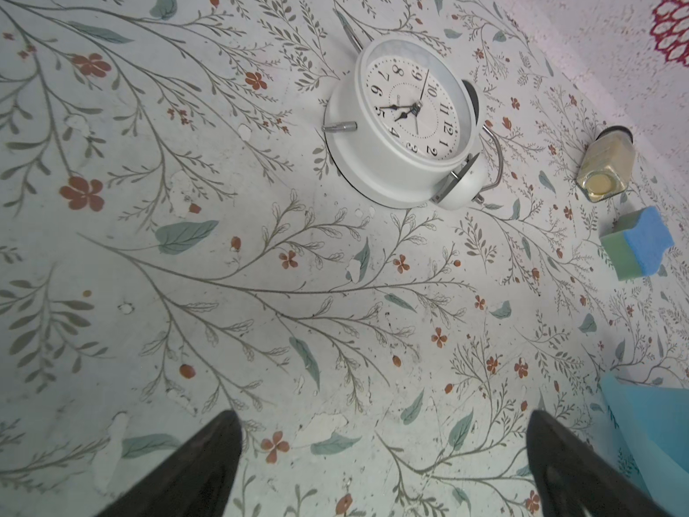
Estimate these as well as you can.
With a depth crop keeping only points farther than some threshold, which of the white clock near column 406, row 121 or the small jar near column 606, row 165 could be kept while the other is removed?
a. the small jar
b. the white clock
a
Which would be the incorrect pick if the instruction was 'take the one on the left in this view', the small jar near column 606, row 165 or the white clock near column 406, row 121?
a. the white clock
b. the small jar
b
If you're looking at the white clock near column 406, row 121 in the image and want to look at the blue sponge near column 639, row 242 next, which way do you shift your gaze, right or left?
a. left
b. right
b
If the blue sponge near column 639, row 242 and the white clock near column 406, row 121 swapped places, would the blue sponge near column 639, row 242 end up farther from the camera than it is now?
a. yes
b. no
b
